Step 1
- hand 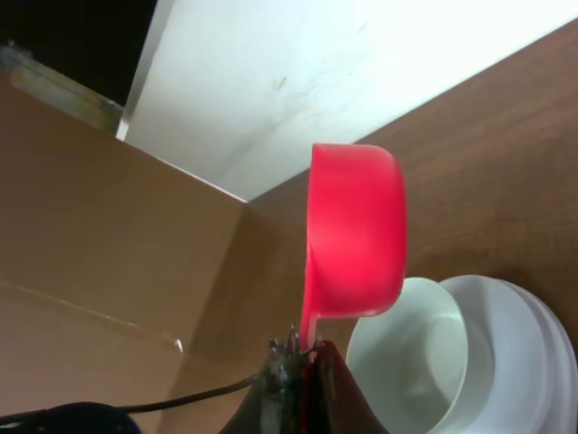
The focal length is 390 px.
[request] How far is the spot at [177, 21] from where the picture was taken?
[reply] about 59.6cm
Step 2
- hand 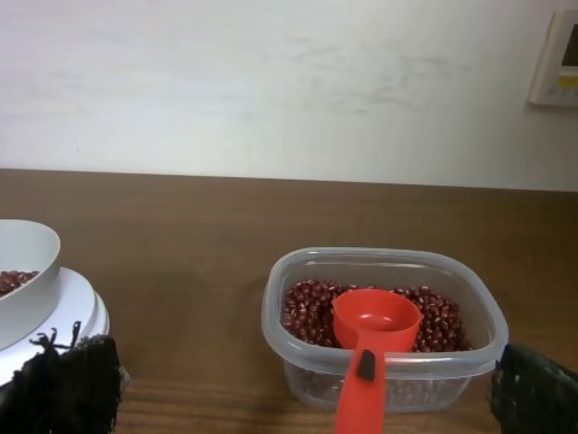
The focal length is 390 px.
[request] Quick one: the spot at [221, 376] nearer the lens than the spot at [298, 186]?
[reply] yes
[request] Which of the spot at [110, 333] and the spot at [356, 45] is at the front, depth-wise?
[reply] the spot at [110, 333]
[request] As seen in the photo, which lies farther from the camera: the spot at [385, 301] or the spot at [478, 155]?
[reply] the spot at [478, 155]
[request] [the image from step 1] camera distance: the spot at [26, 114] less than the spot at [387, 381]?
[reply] no
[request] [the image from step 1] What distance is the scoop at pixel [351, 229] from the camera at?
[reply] about 9.9cm
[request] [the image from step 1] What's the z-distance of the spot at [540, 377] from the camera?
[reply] about 23.6cm
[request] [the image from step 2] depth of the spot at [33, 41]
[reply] about 55.1cm
